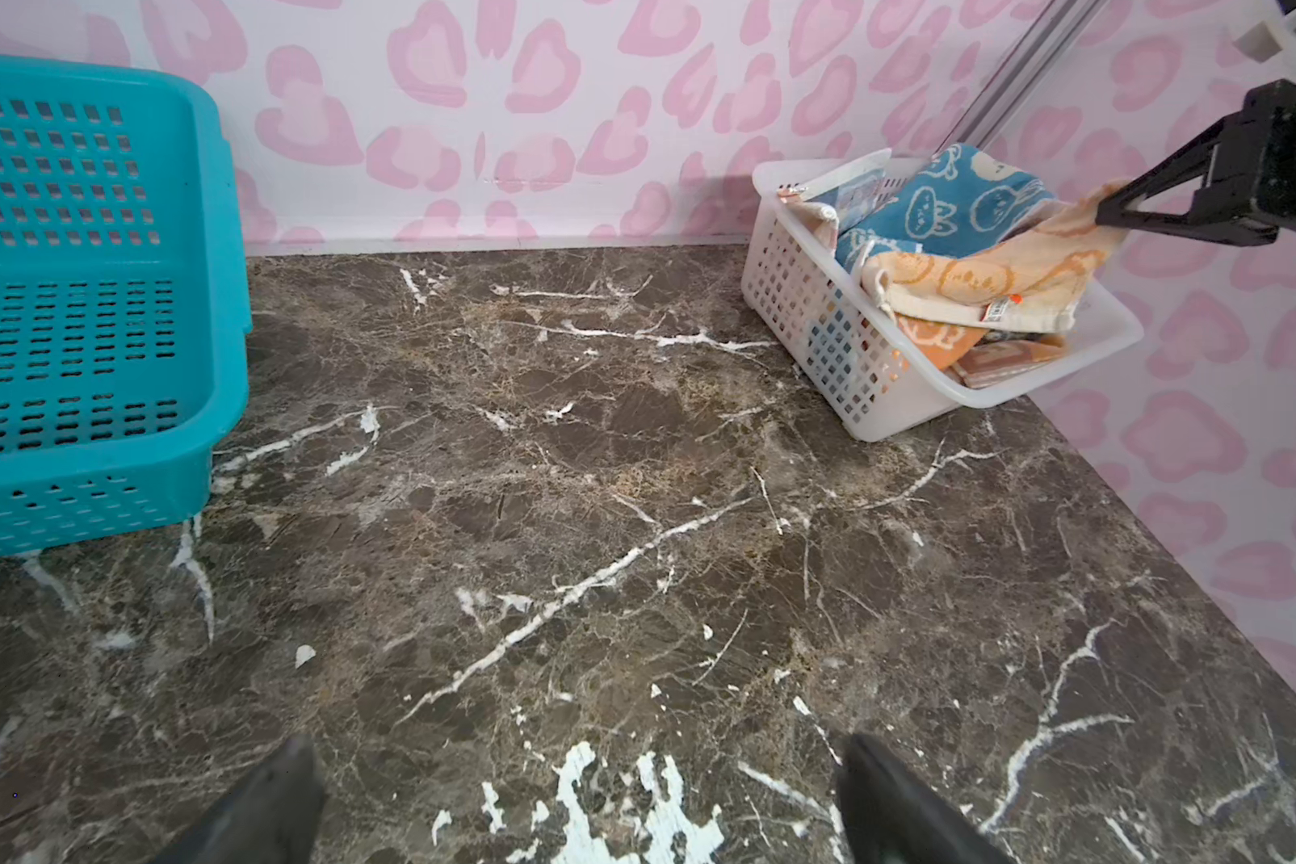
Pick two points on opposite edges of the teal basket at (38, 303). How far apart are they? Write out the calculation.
Real size ≈ 24.6 cm
Opposite edges: (35, 60), (35, 548)
Apparent size = 548 - 60 = 488 px
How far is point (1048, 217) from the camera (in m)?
0.442
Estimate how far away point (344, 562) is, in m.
0.304
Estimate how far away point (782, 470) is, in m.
0.434
